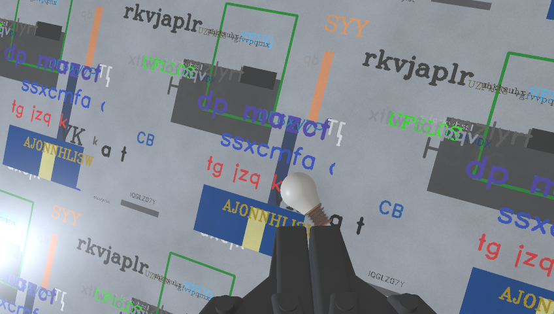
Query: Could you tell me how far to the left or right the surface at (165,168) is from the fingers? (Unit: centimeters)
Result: Close to 9.4 centimeters left.
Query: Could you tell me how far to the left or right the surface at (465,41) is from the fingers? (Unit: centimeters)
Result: Close to 11.3 centimeters right.
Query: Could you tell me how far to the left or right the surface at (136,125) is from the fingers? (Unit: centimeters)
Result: Close to 11.9 centimeters left.
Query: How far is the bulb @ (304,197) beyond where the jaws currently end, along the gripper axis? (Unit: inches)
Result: Something like 5.0 inches.
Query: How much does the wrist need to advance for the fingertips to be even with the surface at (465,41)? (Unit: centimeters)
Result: It's 17.5 centimeters.
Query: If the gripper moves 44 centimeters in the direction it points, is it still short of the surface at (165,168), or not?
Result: No
